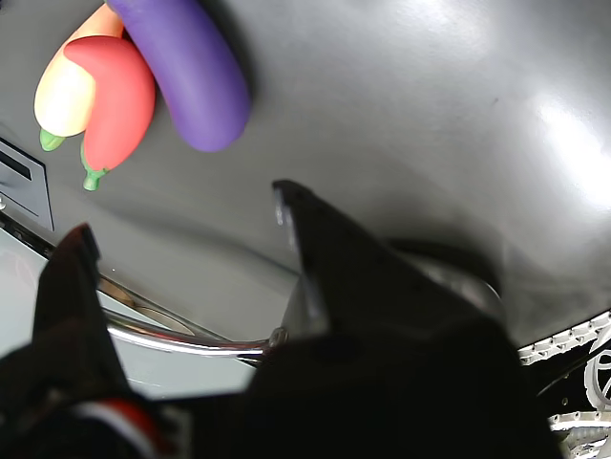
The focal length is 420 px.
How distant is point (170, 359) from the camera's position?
1.858 ft

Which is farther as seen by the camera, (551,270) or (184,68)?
(551,270)

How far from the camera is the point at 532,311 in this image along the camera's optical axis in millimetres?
317

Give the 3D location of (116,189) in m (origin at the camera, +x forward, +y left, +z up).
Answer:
(0.336, 0.158, 0.037)

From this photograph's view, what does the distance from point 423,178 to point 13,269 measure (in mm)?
585

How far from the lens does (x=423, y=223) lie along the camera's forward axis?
268mm

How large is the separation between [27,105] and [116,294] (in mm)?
326

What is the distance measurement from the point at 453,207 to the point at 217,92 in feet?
0.52

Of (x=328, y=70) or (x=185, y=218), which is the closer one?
(x=328, y=70)

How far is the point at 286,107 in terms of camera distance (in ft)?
0.73

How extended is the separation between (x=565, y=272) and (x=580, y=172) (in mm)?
108

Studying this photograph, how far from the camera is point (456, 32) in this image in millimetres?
156

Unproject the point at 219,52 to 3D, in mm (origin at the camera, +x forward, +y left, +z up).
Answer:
(178, 36, 85)

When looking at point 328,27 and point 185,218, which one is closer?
point 328,27

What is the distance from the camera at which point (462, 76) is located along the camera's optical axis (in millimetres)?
174

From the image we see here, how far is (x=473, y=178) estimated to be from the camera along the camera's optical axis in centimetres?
22.3

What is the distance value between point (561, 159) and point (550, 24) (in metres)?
0.08

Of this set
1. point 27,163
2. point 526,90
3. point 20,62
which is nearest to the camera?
point 526,90

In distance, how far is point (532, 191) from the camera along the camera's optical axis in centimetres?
21.4

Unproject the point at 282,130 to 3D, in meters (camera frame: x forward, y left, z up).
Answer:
(0.237, 0.008, 0.059)

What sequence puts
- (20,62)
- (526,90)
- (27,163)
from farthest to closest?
1. (27,163)
2. (20,62)
3. (526,90)

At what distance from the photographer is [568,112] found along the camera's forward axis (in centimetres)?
16.4

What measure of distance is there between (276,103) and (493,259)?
0.19m
